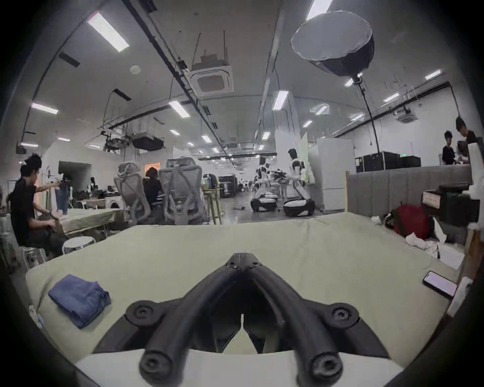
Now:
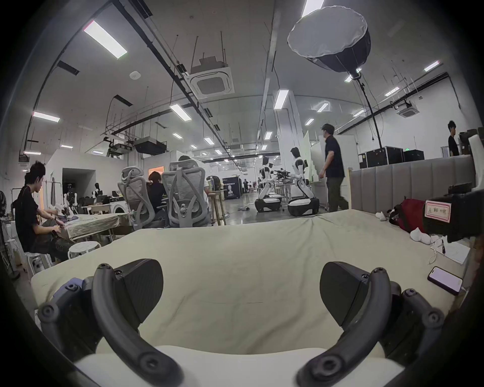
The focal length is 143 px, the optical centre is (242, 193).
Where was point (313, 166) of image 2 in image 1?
[310, 167]
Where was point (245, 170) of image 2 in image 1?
[241, 170]
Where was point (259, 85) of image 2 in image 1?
[259, 85]
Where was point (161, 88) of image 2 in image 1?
[161, 83]
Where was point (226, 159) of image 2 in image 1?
[223, 158]
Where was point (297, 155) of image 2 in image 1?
[294, 156]
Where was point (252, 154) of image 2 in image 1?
[249, 153]
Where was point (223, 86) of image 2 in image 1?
[223, 84]
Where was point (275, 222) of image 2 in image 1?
[270, 223]
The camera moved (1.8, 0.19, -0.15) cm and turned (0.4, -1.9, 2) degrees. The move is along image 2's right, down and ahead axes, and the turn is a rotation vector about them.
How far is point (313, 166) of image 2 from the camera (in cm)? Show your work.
Match in image 1: (310, 167)
Lens distortion: too large to triangulate
Depth by eye ≈ 359.7 cm
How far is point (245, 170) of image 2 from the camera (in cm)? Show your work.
Match in image 1: (241, 170)
Lens distortion: small
With the camera's turn undone = (241, 170) rotated by (-0.4, 1.9, -2) degrees = (245, 171)
Shift in y = 171 - 170 = 1 px, too small to triangulate
Depth by eye ≈ 735.3 cm
